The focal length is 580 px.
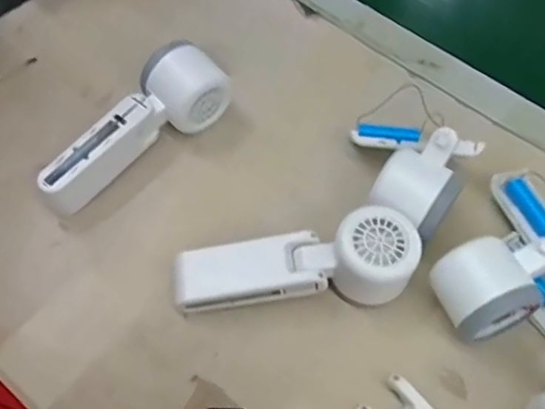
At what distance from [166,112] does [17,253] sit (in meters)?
0.15

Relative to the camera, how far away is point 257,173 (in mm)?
471

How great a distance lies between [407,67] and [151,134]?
0.763 ft

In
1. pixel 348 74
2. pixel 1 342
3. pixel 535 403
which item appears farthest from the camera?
pixel 348 74

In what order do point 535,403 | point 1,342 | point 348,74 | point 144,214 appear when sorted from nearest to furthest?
point 535,403 < point 1,342 < point 144,214 < point 348,74

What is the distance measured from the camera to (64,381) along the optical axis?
38.5 centimetres

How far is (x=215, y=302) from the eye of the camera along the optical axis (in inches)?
15.64

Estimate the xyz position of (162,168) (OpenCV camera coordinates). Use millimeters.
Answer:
(-88, -29, 466)

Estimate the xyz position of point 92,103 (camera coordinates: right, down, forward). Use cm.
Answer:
(-15.4, -8.6, 49.8)

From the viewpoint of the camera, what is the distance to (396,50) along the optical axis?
52.7 cm

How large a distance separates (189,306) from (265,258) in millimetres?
61

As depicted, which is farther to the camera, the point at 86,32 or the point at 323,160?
the point at 86,32

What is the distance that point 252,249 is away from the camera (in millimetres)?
402

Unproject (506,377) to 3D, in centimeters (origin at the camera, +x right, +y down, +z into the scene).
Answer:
(15.8, 11.7, 39.4)

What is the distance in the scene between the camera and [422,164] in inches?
16.35

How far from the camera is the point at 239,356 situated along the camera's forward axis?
40.0 cm

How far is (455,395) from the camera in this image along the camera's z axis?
38.9 centimetres

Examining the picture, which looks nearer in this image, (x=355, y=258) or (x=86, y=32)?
(x=355, y=258)

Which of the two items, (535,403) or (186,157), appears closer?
(535,403)

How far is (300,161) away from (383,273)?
129mm

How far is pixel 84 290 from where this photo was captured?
41.9 centimetres

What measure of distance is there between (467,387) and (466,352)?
24 millimetres

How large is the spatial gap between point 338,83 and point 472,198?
0.15m
